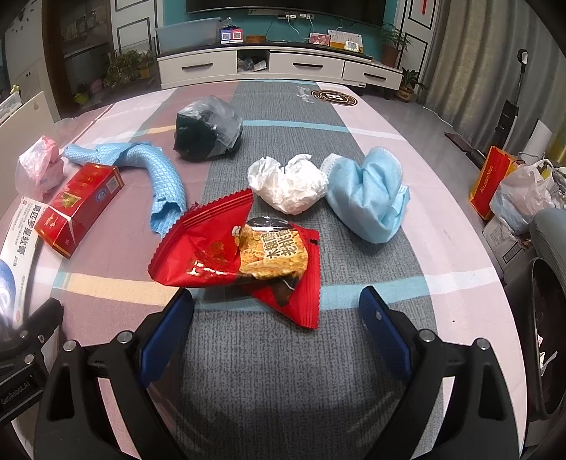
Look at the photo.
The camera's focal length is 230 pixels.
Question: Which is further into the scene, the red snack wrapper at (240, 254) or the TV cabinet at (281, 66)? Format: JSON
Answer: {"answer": "TV cabinet"}

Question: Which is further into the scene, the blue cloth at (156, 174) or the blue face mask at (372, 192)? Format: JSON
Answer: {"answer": "blue cloth"}

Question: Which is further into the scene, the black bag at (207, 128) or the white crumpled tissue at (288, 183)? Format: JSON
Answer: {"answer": "black bag"}

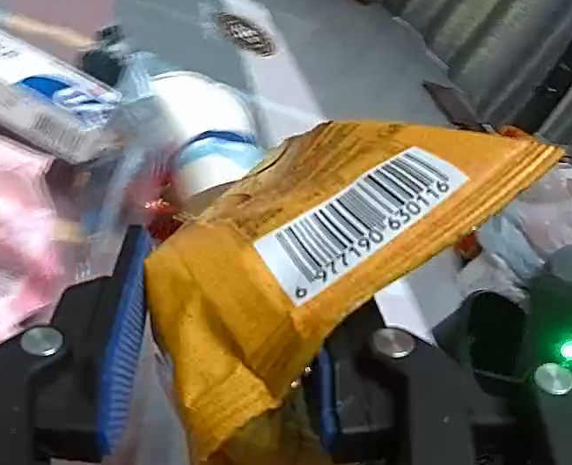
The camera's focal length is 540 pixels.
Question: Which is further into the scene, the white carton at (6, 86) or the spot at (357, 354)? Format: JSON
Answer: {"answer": "white carton at (6, 86)"}

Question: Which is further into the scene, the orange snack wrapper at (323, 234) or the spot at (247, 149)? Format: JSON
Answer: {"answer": "spot at (247, 149)"}

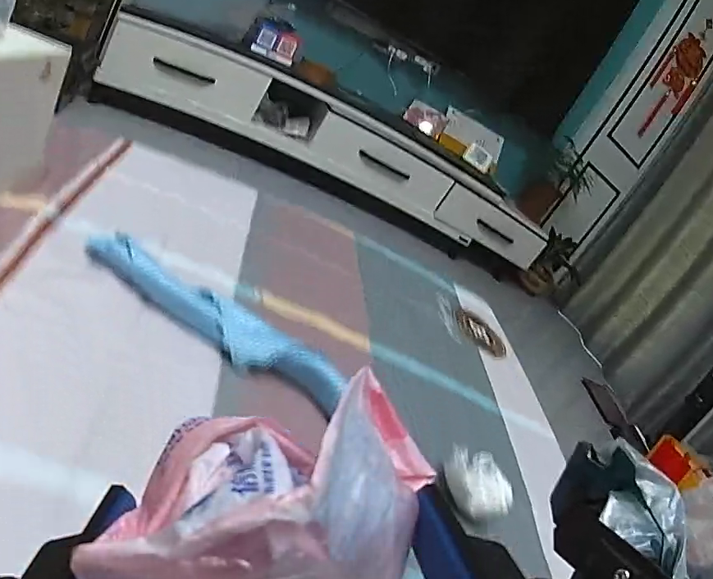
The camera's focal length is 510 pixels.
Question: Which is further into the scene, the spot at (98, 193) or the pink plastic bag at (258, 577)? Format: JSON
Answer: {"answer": "spot at (98, 193)"}

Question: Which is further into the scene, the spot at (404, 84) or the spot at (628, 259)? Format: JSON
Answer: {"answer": "spot at (628, 259)"}

